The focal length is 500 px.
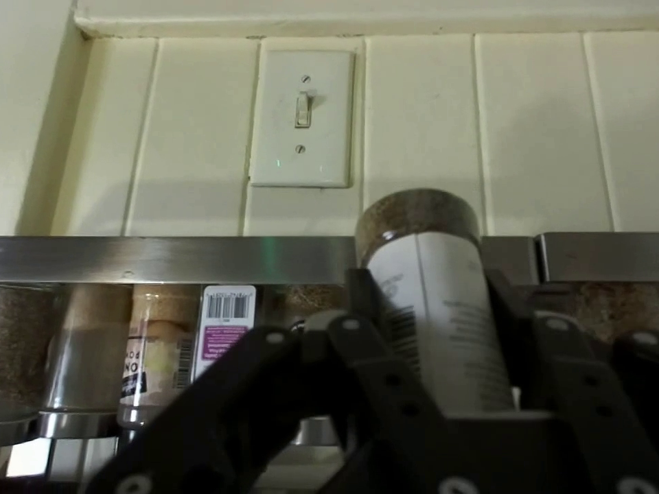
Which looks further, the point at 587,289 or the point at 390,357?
the point at 587,289

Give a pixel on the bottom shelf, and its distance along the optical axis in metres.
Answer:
(147, 261), 0.251 metres

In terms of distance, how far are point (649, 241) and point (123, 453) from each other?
24.3cm

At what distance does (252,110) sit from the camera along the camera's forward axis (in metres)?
0.379

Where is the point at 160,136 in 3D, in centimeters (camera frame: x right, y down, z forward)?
(-12.6, -8.2, 37.6)

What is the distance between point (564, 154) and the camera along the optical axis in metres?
0.350

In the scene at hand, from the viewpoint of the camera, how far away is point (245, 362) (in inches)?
4.27

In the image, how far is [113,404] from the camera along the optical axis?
28.3 cm

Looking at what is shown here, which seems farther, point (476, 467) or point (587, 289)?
point (587, 289)

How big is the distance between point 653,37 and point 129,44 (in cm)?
40.5

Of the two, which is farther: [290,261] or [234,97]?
[234,97]

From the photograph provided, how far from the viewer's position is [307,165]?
0.357m

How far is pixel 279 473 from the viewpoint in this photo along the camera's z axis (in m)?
0.296

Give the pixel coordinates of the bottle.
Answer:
[456,343]

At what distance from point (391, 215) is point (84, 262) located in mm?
169

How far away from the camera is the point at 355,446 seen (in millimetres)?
103

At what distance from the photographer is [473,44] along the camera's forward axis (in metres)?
0.386

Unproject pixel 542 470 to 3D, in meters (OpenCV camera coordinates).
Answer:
(0.035, 0.037, 0.083)

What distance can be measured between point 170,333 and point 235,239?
0.071m
